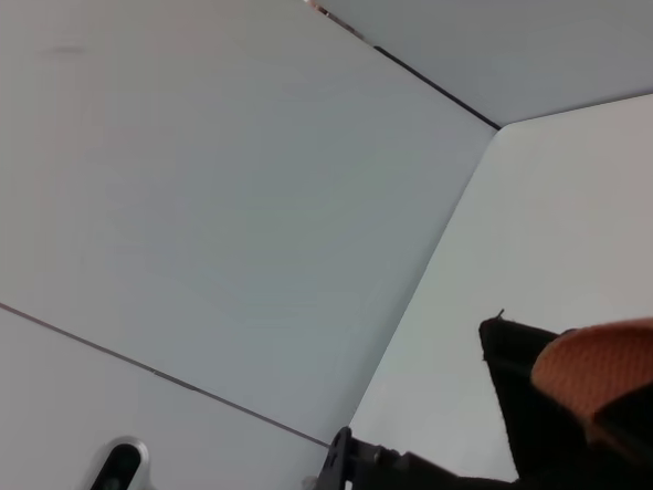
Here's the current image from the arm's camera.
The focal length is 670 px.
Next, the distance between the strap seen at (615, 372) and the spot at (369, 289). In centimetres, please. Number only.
54.2
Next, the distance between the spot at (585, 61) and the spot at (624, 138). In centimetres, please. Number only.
7.2
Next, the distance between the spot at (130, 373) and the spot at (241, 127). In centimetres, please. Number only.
26.6
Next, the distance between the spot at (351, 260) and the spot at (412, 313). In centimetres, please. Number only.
8.6
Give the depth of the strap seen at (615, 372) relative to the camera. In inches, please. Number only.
7.5
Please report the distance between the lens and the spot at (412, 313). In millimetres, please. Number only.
713
